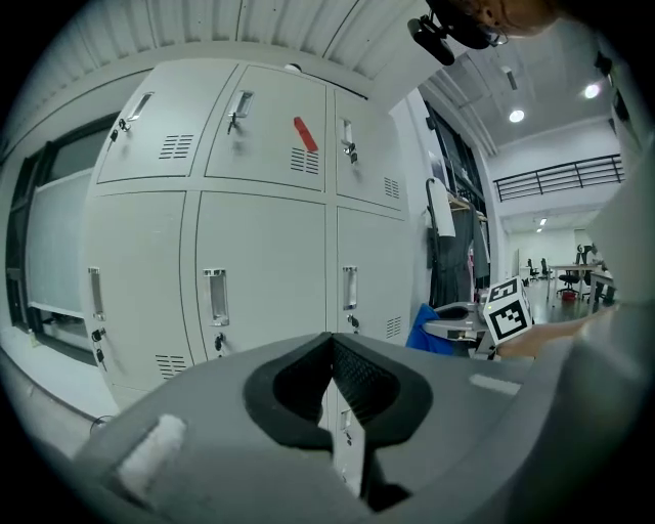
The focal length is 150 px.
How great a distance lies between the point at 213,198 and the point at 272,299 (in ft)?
0.730

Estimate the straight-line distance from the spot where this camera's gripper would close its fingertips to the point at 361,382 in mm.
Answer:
41

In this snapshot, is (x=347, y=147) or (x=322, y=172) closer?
(x=322, y=172)

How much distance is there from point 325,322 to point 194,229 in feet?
1.064

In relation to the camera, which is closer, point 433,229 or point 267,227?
point 267,227

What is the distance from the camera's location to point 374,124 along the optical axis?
0.427 metres

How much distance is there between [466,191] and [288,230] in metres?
4.339

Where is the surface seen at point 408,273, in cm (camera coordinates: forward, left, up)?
(47.4, -26.0, -4.3)

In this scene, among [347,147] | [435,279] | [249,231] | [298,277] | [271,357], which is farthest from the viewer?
[435,279]

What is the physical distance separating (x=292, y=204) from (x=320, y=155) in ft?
0.506

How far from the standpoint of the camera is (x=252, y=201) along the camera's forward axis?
0.876ft

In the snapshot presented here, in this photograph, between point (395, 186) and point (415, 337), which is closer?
point (415, 337)

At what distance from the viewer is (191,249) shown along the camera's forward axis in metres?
0.218

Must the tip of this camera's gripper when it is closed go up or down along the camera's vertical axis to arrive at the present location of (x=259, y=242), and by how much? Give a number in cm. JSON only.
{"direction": "up", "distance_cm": 8.8}

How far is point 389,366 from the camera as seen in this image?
0.064 meters

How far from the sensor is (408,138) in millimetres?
1269

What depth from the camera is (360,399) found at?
0.072 m

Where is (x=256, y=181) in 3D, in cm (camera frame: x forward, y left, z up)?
(26.9, 14.5, 15.6)

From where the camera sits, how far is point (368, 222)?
39.8 centimetres

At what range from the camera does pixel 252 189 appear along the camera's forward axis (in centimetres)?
26.6

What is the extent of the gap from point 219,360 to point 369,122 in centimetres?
66.8

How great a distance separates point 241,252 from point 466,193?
440.9cm

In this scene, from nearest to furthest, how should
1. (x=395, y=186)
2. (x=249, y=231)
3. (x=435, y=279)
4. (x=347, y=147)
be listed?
(x=249, y=231) → (x=347, y=147) → (x=395, y=186) → (x=435, y=279)

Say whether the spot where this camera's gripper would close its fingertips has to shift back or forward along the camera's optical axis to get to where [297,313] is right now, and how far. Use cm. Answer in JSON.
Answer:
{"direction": "forward", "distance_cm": 19.7}

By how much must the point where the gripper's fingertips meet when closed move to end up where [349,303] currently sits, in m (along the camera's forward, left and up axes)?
(0.256, -0.040, -0.051)

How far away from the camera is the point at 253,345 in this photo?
0.860 ft

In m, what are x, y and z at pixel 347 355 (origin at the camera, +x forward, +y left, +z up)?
(0.086, -0.011, -0.059)
